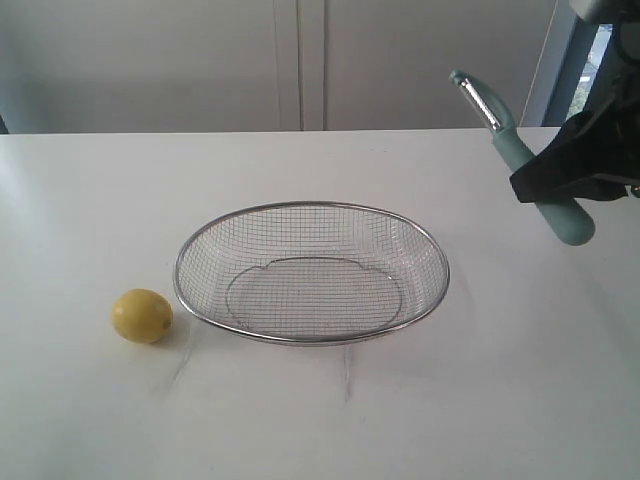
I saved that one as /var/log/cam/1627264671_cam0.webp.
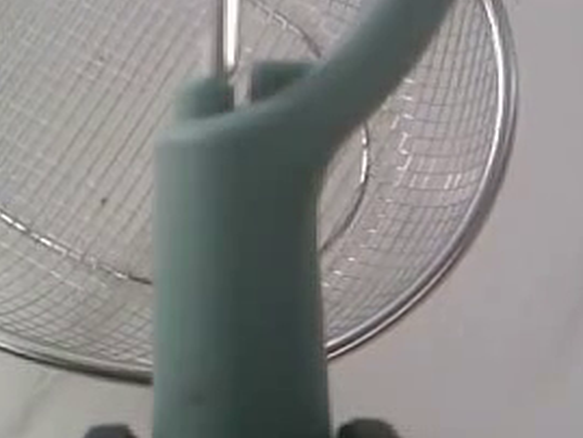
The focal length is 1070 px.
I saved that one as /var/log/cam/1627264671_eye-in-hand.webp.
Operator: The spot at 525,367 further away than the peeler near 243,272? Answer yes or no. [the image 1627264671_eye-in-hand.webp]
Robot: Yes
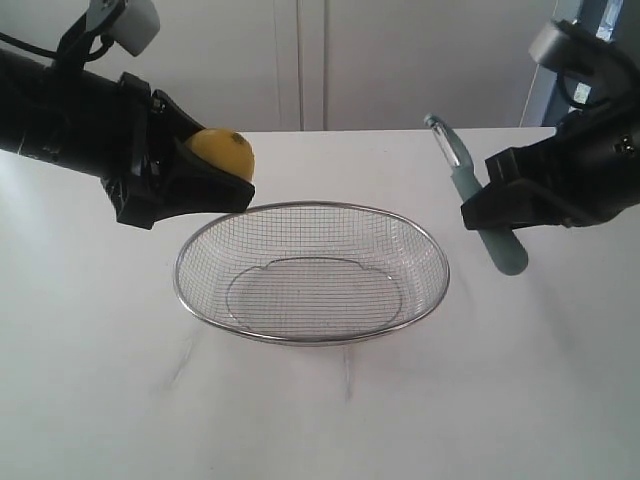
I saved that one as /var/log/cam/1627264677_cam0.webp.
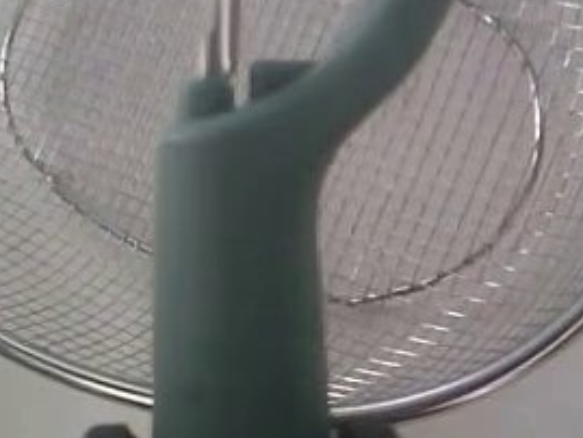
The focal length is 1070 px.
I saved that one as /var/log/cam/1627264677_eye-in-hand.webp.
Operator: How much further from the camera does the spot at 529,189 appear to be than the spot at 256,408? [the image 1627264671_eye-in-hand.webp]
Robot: About 28.0 centimeters
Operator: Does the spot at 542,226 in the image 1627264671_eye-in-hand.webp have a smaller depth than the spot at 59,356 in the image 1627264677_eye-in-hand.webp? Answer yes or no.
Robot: No
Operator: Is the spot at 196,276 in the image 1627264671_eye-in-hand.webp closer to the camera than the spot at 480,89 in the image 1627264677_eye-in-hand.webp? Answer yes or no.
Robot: Yes
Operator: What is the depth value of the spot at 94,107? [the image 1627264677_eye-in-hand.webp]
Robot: About 39.7 centimeters
